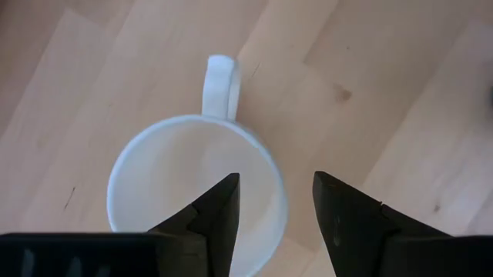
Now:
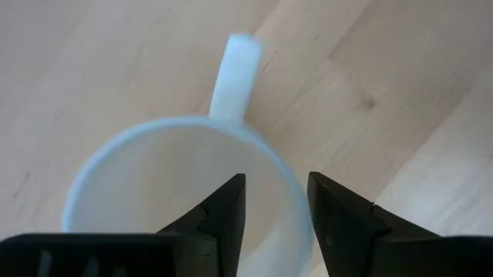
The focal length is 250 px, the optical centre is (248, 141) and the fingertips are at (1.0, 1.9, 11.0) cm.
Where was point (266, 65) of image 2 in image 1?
[253, 73]
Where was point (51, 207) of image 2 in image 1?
[97, 211]
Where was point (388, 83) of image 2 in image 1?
[359, 76]
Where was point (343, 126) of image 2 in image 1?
[324, 117]
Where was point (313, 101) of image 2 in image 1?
[296, 98]
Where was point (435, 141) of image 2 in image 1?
[409, 123]
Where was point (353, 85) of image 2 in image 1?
[329, 82]
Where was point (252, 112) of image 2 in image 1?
[247, 112]
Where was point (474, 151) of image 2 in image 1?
[446, 127]
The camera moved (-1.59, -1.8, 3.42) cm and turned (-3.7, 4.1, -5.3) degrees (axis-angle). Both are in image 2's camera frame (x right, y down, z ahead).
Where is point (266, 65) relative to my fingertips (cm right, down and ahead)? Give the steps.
Match in image 1: (253, 73)
Lens distortion: small
Corrected for the turn = (253, 73) rotated by (3.7, -4.1, 5.3) degrees = (242, 55)
Parallax in x = 242 - 266 = -24 px
Pixels from centre = 242 - 248 = -6 px
Depth = (focal length · move right - pixels from centre · move ahead) / parallax = (250 · (-1.59) - (-6) · 3.42) / (-24) = (-397.5 - (-20.52)) / (-24) = -376.98 / (-24) = 15.7 cm
Right of the camera = (x - centre x) · depth / focal length = (266 - 248) · 15.7 / 250 = 1.1 cm
Down from the camera = (y - centre y) · depth / focal length = (65 - 141) · 15.7 / 250 = -4.8 cm
Offset = (right, down, depth) - fingertips = (1.1, -4.8, 15.7) - (1.0, 1.9, 11.0) = (0.1, -6.7, 4.7) cm
Between the fingers? no
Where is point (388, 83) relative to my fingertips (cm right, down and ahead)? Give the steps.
Match in image 1: (359, 76)
Lens distortion: small
Corrected for the turn = (359, 76) rotated by (3.7, -4.1, 5.3) degrees = (346, 70)
Parallax in x = 346 - 388 = -42 px
Pixels from centre = 346 - 248 = 98 px
Depth = (focal length · move right - pixels from centre · move ahead) / parallax = (250 · (-1.59) - 98 · 3.42) / (-42) = (-397.5 - 335.16) / (-42) = -732.66 / (-42) = 17.4 cm
Right of the camera = (x - centre x) · depth / focal length = (388 - 248) · 17.4 / 250 = 9.7 cm
Down from the camera = (y - centre y) · depth / focal length = (83 - 141) · 17.4 / 250 = -4.0 cm
Offset = (right, down, depth) - fingertips = (9.7, -4.0, 17.4) - (1.0, 1.9, 11.0) = (8.7, -5.9, 6.4) cm
Between the fingers? no
